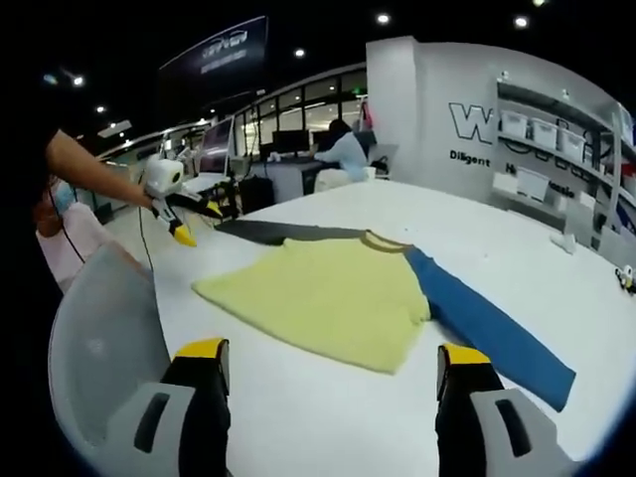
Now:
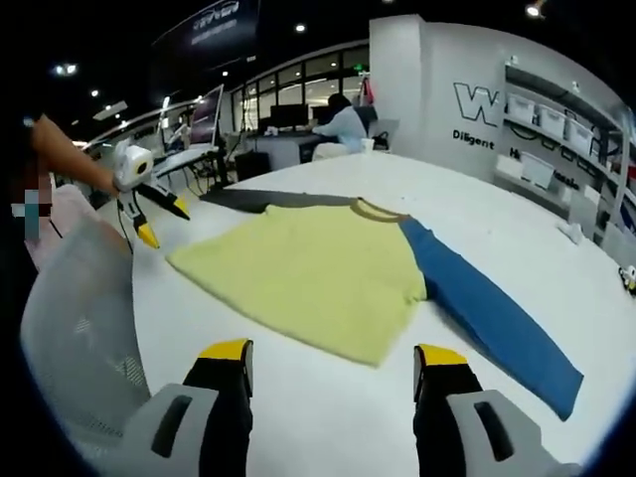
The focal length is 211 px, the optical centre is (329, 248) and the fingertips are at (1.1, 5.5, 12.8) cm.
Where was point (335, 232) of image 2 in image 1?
[348, 263]
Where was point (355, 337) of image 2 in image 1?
[373, 352]
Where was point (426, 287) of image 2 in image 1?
[430, 309]
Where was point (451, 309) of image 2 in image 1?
[453, 327]
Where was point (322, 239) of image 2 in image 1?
[338, 271]
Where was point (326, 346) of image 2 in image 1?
[349, 359]
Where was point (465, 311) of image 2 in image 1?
[465, 328]
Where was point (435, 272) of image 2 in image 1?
[438, 296]
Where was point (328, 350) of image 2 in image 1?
[351, 362]
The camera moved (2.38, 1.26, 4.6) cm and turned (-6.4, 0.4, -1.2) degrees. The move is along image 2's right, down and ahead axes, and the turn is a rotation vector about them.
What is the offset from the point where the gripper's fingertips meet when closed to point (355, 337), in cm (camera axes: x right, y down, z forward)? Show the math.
Match in image 1: (373, 352)
Lens distortion: too large to triangulate
Depth ≈ 19.6 cm
Right of the camera ≈ 2.6 cm
Down from the camera ≈ 8.9 cm
Offset = (right, down, depth) - fingertips = (2.6, 8.9, 19.6) - (1.1, 5.5, 12.8) = (1.5, 3.4, 6.8) cm
Would closing now pinch that exact spot? no
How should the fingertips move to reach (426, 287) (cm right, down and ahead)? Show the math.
Match in image 1: (430, 309)
Lens distortion: too large to triangulate
Depth ≈ 23.8 cm
Right of the camera ≈ 12.0 cm
Down from the camera ≈ 4.8 cm
Offset = (right, down, depth) - fingertips = (12.0, 4.8, 23.8) - (1.1, 5.5, 12.8) = (10.9, -0.7, 11.0) cm
Would closing now pinch that exact spot? no
